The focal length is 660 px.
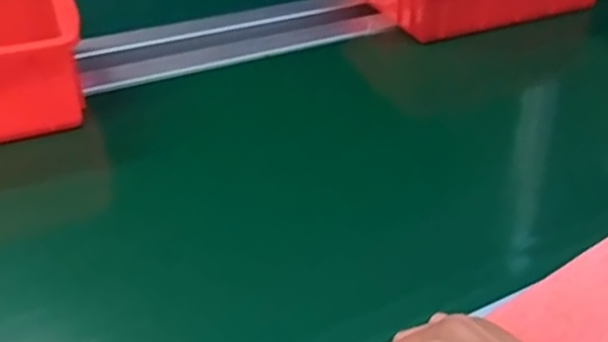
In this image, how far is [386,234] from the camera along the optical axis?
4.308 feet

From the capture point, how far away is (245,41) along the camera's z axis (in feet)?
2.556

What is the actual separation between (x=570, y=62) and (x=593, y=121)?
239 mm

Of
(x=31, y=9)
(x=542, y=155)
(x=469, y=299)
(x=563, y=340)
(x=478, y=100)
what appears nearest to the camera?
(x=563, y=340)

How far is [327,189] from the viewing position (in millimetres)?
1310

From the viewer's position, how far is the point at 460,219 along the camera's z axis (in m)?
1.300

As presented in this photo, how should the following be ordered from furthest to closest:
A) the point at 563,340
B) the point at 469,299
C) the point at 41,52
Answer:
the point at 469,299 → the point at 41,52 → the point at 563,340

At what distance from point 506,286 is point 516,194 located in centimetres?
24.9

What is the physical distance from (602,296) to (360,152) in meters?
0.875

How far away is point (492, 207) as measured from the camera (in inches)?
50.75

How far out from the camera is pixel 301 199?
4.377 ft

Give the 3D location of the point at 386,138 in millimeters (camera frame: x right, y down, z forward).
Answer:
(150, -58, 1187)

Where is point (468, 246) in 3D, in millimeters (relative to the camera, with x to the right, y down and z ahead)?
(340, 156, 1347)

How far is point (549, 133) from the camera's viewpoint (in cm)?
114.2

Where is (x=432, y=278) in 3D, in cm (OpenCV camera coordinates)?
(27.1, 22.5, 137.8)

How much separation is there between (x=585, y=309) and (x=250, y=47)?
20.43 inches

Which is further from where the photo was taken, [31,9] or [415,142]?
[415,142]

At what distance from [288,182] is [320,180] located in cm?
6.4

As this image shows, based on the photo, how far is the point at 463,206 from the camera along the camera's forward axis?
128.1 centimetres

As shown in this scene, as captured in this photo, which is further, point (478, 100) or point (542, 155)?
point (542, 155)

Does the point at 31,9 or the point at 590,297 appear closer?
the point at 590,297

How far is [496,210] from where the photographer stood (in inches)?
51.08

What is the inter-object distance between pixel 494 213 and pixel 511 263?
151mm
